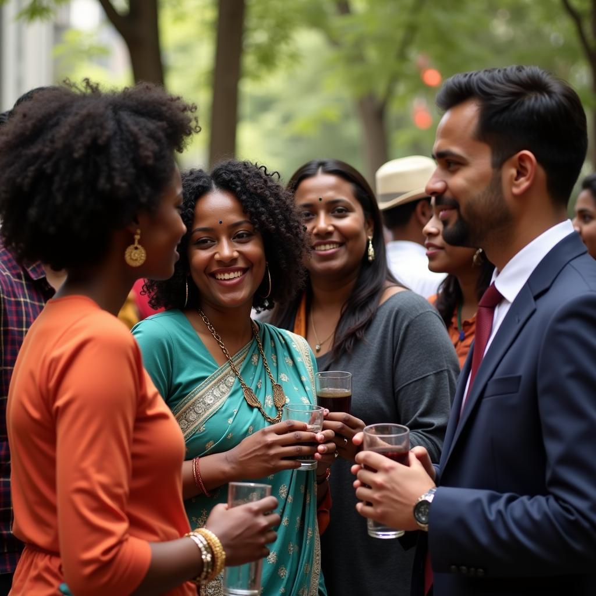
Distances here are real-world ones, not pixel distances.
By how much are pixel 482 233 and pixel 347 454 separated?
1.22 m

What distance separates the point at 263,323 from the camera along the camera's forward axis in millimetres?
3650

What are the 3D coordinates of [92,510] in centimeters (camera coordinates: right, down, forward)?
(-51, 53, 201)

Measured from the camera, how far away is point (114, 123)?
2.25 meters

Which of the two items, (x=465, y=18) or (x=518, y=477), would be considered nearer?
(x=518, y=477)

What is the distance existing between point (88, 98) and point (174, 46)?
25679 mm

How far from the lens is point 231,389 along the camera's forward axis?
327 centimetres

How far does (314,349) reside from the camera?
4.21 metres

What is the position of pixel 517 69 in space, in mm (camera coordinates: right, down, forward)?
(699, -726, 2586)

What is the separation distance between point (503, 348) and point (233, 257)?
140cm

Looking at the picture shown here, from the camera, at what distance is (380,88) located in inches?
523

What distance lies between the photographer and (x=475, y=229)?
2557 millimetres

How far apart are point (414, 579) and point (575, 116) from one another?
1.63m

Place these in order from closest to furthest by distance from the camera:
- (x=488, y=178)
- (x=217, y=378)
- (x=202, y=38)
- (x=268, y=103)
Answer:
1. (x=488, y=178)
2. (x=217, y=378)
3. (x=202, y=38)
4. (x=268, y=103)

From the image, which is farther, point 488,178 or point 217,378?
point 217,378

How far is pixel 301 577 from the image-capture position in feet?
10.5

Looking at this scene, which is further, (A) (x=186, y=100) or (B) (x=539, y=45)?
(B) (x=539, y=45)

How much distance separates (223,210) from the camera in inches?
136

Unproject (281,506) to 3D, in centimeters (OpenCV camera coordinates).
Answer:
(-6, 82, 321)

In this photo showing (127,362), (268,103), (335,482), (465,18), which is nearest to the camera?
(127,362)

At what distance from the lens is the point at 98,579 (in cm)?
202

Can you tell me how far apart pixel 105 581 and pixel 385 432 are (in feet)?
3.26

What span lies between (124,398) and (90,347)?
159 mm
